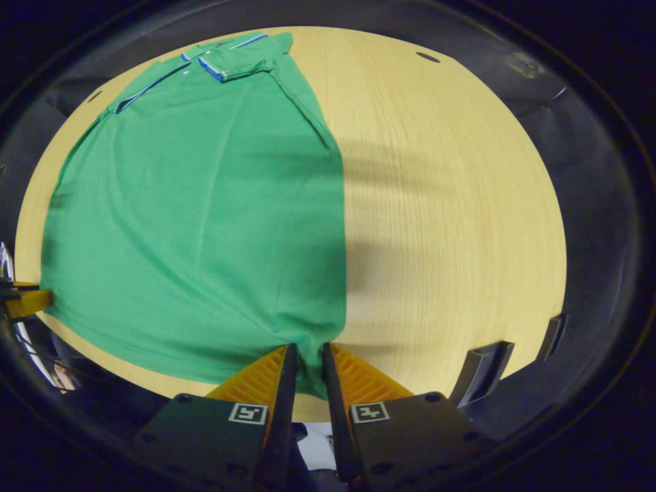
Along the viewing direction, how far away is the wooden table @ (x=449, y=204)? (in centimetres) Answer in JSON.
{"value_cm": 16.1}
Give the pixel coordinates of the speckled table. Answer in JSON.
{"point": null}
